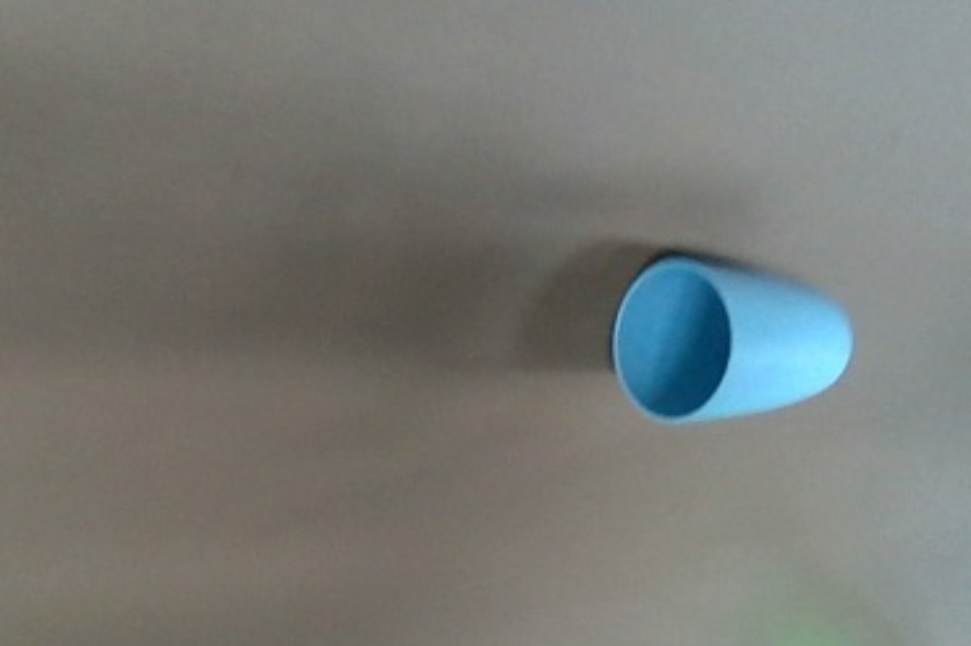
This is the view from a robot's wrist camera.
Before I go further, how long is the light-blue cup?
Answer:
about 12.2 centimetres
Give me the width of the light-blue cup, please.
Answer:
about 7.2 centimetres
